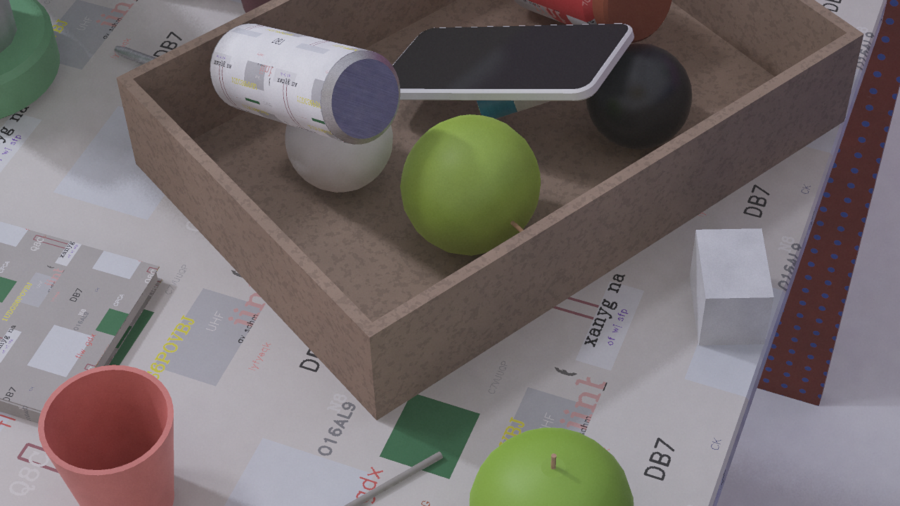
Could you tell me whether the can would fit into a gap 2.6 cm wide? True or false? False.
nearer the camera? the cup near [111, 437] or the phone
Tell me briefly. The cup, it seems.
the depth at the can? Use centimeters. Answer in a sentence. It's roughly 92.8 cm from the lens.
